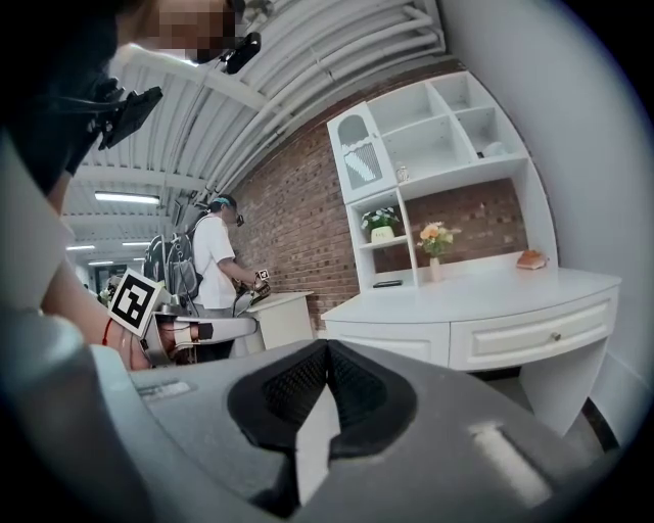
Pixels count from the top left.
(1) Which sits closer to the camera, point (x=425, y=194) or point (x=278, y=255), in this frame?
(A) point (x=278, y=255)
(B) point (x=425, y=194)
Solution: B
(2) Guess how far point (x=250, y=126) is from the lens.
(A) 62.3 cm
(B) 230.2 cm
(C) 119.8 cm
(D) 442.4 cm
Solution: C
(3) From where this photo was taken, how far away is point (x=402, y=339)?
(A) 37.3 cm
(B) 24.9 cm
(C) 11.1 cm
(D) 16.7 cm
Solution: A
